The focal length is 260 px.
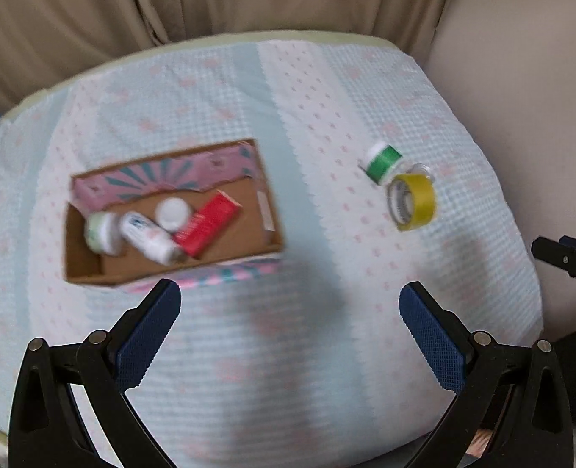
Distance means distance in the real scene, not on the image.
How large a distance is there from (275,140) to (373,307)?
0.347m

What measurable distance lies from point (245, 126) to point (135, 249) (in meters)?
0.310

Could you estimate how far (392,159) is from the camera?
0.417m

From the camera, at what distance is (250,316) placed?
1.210 feet

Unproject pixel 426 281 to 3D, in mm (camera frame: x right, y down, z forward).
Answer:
(241, 88, 404)

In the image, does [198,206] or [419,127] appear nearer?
[198,206]

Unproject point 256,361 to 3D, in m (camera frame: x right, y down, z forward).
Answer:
(-0.045, 0.186, 0.345)

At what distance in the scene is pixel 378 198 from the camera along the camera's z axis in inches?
17.92

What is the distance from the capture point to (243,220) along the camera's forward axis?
1.355 ft

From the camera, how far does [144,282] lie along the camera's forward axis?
11.76 inches

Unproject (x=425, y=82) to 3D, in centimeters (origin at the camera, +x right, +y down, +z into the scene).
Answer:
(42.2, -44.9, 61.2)

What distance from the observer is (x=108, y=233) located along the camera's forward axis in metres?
0.320

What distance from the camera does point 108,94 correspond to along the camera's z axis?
1.558 ft

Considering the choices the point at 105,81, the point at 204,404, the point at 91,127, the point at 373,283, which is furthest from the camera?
the point at 105,81

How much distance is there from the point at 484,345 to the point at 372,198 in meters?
0.416

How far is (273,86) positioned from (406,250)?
0.448m

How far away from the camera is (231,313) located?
36.7cm

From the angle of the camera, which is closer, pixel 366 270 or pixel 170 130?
pixel 366 270

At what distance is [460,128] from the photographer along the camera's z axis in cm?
56.2

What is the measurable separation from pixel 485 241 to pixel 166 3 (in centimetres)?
108.3

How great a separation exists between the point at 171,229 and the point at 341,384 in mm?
342

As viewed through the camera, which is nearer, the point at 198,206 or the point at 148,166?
the point at 148,166

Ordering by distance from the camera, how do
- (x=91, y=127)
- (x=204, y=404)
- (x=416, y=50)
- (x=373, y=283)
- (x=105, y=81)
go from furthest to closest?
(x=416, y=50), (x=105, y=81), (x=91, y=127), (x=373, y=283), (x=204, y=404)
